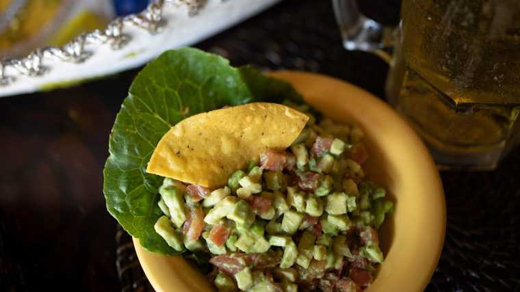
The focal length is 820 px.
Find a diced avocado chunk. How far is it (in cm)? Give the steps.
Position in the image: (174, 204)
Edge pixels: (168, 187), (181, 226)
Span in the image = √((181 − 168)² + (226 − 187)²) = 41 px
Actual span ≈ 2.1 cm
Depth = focal length × actual span ÷ span in the image = 820 × 2.1 ÷ 41 = 42.0 cm
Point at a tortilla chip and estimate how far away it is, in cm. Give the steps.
Position in the image: (224, 142)
Edge pixels: (146, 169), (305, 115)
Span in the image = √((305 − 146)² + (169 − 115)²) = 168 px
Actual span ≈ 8.8 cm
Depth = focal length × actual span ÷ span in the image = 820 × 8.8 ÷ 168 = 43.0 cm
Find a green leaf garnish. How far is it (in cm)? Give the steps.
Position in the image: (159, 113)
Edge pixels: (107, 208), (222, 58)
Span in the image = √((222 − 107)² + (208 − 58)²) = 189 px
Actual span ≈ 10.5 cm
Depth = focal length × actual span ÷ span in the image = 820 × 10.5 ÷ 189 = 45.6 cm
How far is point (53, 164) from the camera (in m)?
0.523
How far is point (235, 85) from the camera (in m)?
0.470
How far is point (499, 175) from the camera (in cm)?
50.8
